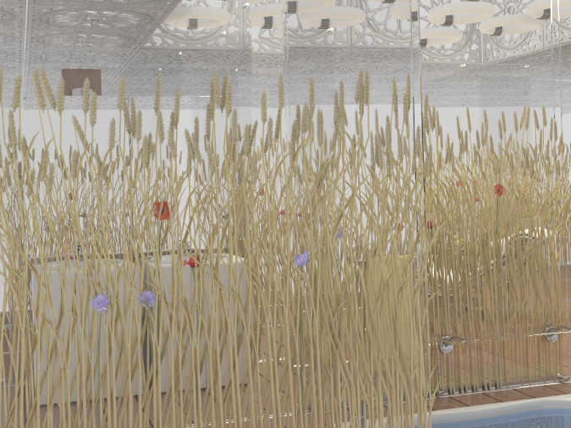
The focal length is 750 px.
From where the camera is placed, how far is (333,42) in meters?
2.92

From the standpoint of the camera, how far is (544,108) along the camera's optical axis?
187 inches

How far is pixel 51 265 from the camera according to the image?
2.58m

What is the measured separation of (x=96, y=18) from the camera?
260 cm

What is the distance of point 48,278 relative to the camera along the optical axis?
2581 mm

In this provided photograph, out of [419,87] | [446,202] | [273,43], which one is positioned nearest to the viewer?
[273,43]

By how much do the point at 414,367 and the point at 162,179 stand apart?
126cm

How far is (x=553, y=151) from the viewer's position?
15.7 ft

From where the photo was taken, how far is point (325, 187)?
115 inches

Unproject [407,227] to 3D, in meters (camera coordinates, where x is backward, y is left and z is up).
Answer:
(-3.05, -0.48, -0.05)

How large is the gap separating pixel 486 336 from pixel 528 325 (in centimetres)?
49

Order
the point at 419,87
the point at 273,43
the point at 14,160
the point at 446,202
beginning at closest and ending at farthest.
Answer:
the point at 14,160, the point at 273,43, the point at 419,87, the point at 446,202

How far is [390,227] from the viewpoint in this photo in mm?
3025

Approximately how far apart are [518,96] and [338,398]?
255cm

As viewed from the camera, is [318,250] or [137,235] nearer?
[137,235]

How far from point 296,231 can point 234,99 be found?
21.6 inches

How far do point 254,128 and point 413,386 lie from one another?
1.21 m

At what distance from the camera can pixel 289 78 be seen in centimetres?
286

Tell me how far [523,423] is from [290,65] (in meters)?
2.53

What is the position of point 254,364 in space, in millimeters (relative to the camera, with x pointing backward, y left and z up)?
(-2851, 116, -562)

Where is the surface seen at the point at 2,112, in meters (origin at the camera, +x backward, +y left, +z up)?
(-2.51, 0.97, 0.35)

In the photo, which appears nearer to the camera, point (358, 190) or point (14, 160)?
point (14, 160)

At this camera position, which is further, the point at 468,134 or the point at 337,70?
the point at 468,134
